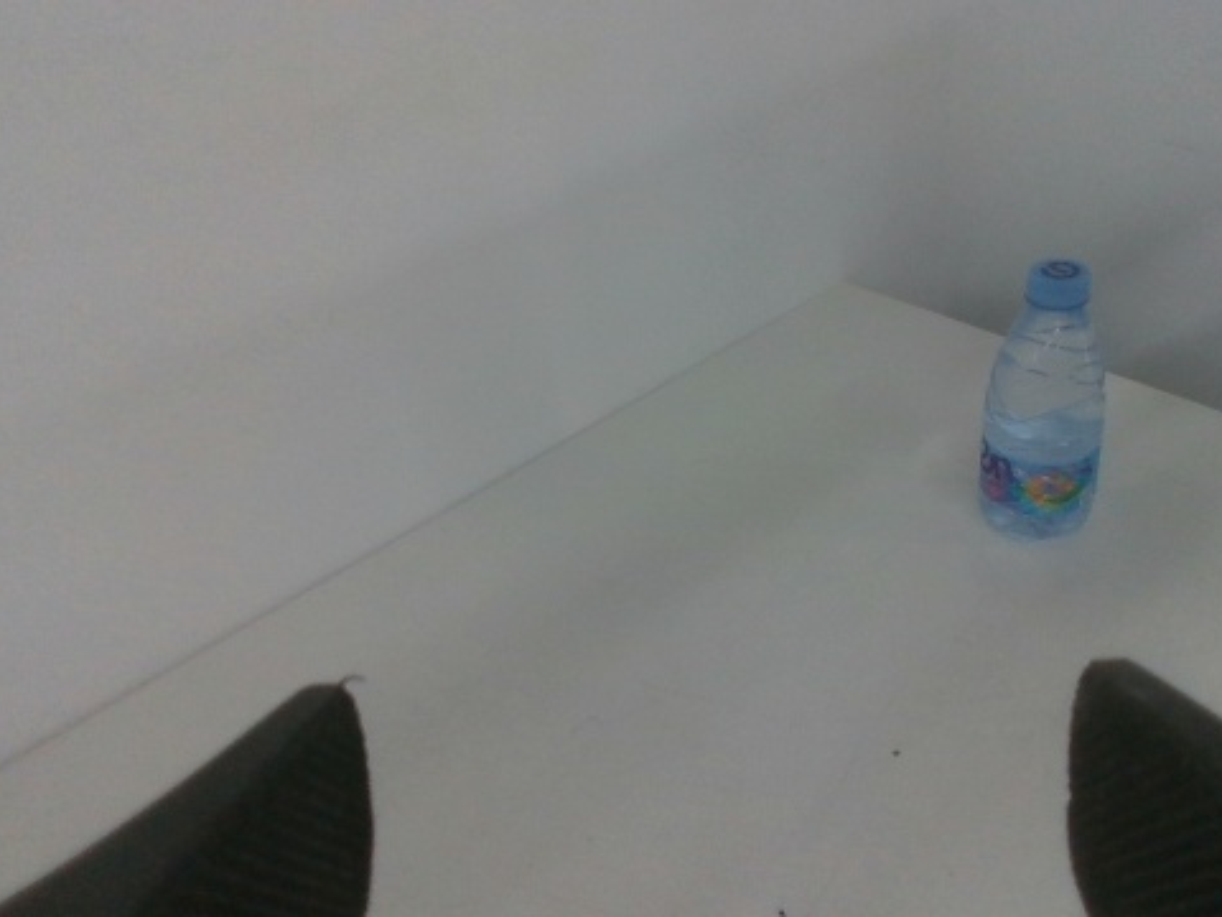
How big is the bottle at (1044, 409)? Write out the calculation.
Actual span ≈ 16.0 cm
Opposite edges: (1034, 537), (1057, 260)
Apparent span = √((1057 - 1034)² + (537 - 260)²) = 278 px
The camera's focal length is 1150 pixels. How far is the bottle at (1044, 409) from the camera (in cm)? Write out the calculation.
Distance from the camera = focal length · actual span / apparent span = 1150 · 16.0 / 278 = 66.2 cm
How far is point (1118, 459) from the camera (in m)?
0.708
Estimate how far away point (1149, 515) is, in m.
0.665
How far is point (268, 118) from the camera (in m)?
0.566
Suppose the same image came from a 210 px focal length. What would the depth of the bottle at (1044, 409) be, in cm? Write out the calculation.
Distance from the camera = focal length · actual span / apparent span = 210 · 16.0 / 278 = 12.1 cm
